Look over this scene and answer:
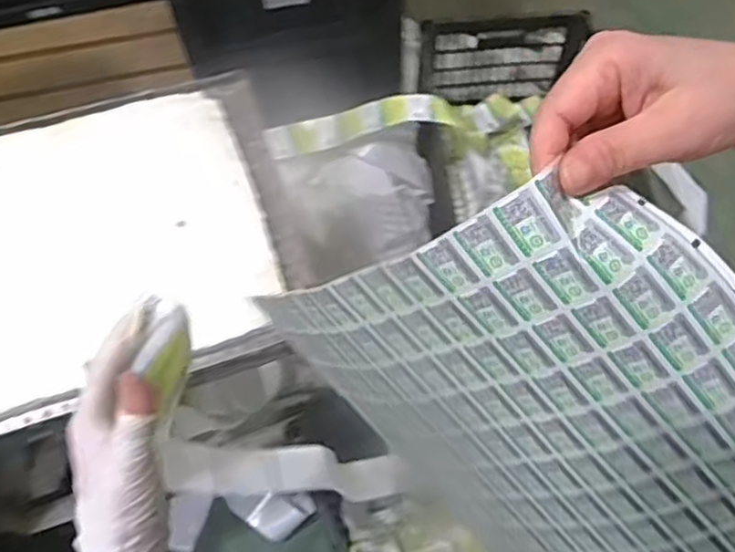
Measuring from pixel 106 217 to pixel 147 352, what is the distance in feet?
1.639

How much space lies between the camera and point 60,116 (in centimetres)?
103.7

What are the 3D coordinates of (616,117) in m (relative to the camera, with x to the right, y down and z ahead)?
(0.107, -0.068, 0.297)

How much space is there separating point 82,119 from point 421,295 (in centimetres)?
80.2

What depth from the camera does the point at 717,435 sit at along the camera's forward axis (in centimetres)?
32.7

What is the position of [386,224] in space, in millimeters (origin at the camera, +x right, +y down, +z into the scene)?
(42, -103, 1408)

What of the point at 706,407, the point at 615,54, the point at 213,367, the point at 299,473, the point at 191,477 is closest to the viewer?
the point at 615,54

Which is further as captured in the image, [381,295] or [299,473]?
[299,473]

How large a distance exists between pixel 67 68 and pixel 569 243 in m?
1.612

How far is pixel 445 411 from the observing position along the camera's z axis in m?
0.383

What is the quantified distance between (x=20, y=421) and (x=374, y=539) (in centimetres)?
62.5

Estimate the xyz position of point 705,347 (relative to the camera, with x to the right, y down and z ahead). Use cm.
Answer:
(14.5, 3.0, 30.2)

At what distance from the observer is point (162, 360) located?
481mm

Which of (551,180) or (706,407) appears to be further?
(706,407)

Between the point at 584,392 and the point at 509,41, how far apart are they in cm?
128.2

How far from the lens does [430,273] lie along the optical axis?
0.310 meters

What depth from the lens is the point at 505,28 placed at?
1450 millimetres

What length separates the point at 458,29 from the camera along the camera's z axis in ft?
4.677

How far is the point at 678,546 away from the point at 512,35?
1.263 metres

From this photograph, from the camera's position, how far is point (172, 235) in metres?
0.895

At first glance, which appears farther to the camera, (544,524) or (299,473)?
(299,473)

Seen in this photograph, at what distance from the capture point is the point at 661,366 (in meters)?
0.306

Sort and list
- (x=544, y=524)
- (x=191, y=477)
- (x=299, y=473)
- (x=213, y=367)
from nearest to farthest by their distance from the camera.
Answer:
(x=544, y=524) < (x=213, y=367) < (x=191, y=477) < (x=299, y=473)
